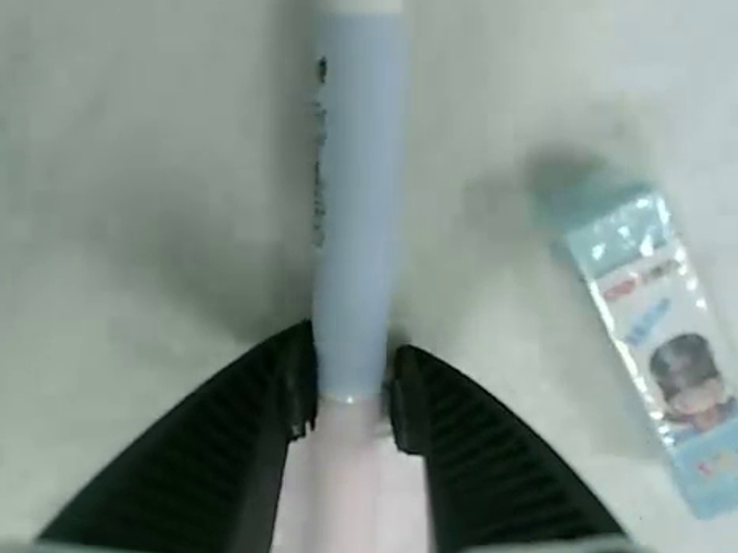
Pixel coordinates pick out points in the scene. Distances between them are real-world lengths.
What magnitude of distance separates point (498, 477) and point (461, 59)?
2.71 inches

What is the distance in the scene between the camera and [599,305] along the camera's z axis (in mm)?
131

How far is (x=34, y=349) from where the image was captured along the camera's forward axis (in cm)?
13.9

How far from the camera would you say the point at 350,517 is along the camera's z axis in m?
0.140

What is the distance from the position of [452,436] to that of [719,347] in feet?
0.205

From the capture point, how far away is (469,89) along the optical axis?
0.124 m

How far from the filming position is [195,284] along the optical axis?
135 millimetres

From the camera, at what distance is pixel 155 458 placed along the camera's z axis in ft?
0.328

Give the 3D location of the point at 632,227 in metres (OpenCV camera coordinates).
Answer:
(0.047, -0.009, 0.127)

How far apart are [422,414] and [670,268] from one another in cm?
5.5

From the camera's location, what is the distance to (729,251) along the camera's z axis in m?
0.135

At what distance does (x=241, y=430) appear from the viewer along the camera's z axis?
106mm

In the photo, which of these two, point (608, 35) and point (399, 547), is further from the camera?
point (399, 547)

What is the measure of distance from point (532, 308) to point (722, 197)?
4.0cm

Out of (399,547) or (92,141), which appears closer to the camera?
(92,141)

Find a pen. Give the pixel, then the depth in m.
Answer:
[358,178], 0.123 m

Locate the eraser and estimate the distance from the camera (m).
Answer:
(661, 344), 0.134 m

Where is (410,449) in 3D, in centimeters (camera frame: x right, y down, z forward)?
(0.7, 2.7, 11.4)
